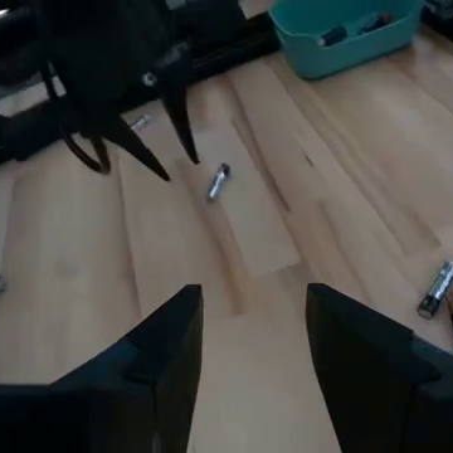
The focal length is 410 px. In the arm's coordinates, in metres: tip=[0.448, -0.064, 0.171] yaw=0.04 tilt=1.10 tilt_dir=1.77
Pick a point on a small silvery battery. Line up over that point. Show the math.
Small silvery battery: pixel (218, 183)
Where the gripper would land: (316, 452)
Offset right in the picture ≈ -0.055 m
Offset up in the picture ≈ 0.234 m
Picture right, in the arm's axes = (cos(yaw), sin(yaw)) = (cos(0.04), sin(0.04)) = (0.999, 0.040)
Picture up, in the arm's axes = (-sin(yaw), cos(yaw)) = (-0.040, 0.999)
Move = offset right × picture right + offset up × picture up = -0.055 × (0.999, 0.040) + 0.234 × (-0.040, 0.999) = (-0.064, 0.232) m
Goal = tip + move = (0.448, -0.064) + (-0.064, 0.232) = (0.384, 0.168) m
Length of the move = √((-0.064)² + 0.232²) = 0.241 m
Already lined up (within 0.02 m)? 0.241 ≥ 0.02, so no
